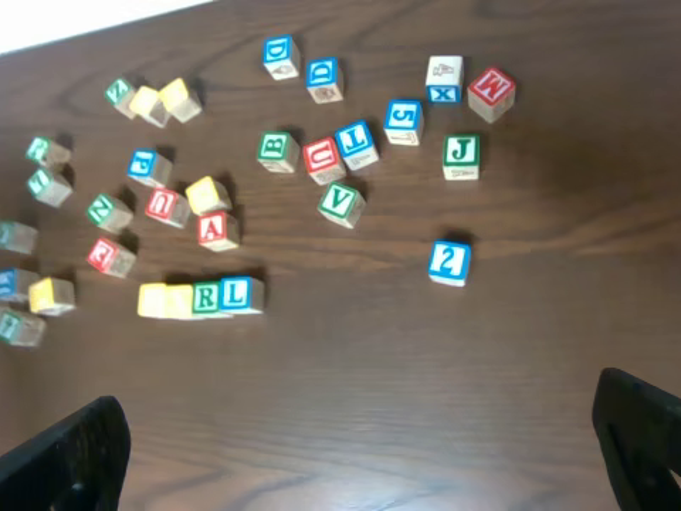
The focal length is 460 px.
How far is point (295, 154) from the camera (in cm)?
46.7
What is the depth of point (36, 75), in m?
0.625
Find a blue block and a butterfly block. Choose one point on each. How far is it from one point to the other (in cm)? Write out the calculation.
Blue block: pixel (353, 135), depth ≈ 42.9 cm
Butterfly block: pixel (13, 239), depth ≈ 52.7 cm
Offset in the image plane ≈ 40.3 cm
Depth offset = 52.7 - 42.9 = 9.8 cm
Distance = √(offset in the image plane² + depth offset²) = √(40.3² + 9.8²) = 41.5 cm
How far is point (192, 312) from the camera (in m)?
0.431
